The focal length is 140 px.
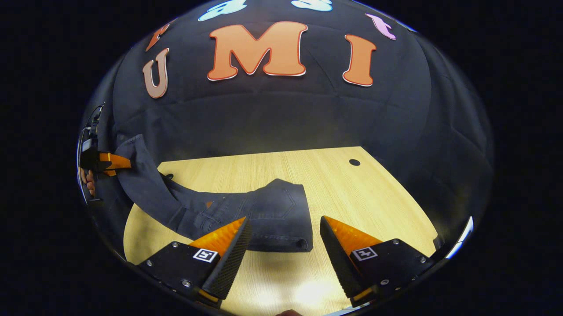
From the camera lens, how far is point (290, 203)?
0.366m

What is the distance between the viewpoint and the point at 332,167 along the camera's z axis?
559 mm

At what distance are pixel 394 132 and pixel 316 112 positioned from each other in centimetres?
50.9

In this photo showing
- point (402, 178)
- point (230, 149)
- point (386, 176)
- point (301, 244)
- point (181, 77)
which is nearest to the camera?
point (301, 244)

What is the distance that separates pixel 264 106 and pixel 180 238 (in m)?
0.590

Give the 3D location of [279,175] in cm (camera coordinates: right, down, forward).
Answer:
(-1.2, 5.8, 52.4)

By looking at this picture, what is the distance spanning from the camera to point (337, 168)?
1.813ft

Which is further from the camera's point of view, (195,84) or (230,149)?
(230,149)

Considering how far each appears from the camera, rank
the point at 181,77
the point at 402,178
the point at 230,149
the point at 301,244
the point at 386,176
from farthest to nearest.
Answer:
the point at 402,178, the point at 230,149, the point at 386,176, the point at 181,77, the point at 301,244

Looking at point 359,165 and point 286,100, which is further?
point 359,165

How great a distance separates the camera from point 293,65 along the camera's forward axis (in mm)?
383

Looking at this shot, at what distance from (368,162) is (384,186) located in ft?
0.592

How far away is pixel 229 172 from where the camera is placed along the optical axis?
0.544 metres

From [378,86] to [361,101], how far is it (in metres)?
0.129

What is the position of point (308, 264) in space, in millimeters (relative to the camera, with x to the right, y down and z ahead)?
(59, 273, 243)

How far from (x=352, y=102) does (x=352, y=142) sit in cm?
25.5

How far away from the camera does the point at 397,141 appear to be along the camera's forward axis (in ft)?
2.058

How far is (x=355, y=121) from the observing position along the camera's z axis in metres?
0.579

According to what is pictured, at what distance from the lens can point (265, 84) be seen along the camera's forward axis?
1.420 feet

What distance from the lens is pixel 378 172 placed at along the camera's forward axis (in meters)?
0.516

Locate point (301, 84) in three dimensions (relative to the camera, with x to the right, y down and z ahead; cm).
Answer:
(6.9, -32.3, 44.4)

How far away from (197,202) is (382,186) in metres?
0.666

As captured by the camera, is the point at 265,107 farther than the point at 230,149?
No
